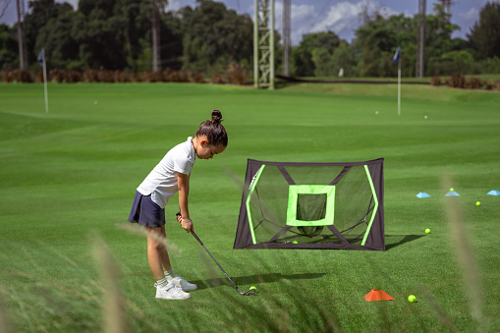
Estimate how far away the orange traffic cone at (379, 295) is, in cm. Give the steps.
Endpoints: (365, 300), (394, 298)
Real span ≈ 21.5 cm
Span in the image = sqrt((394 - 365)^2 + (300 - 298)^2) = 29 px
Focal length ≈ 580 px
Depth = focal length * real span / span in the image = 580 * 21.5 / 29 = 430.0 cm
